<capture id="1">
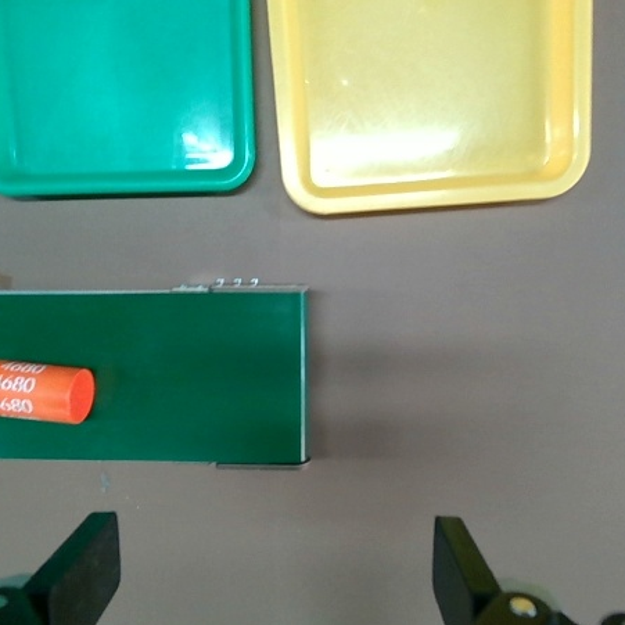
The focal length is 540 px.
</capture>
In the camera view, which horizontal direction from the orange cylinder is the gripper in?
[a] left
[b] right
b
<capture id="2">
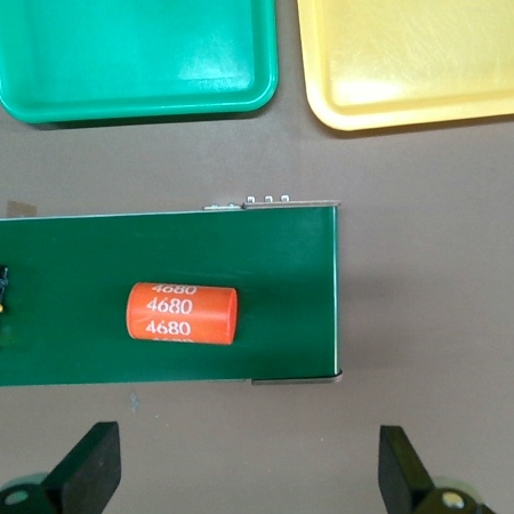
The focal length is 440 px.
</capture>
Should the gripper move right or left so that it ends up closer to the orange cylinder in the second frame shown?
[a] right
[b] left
b
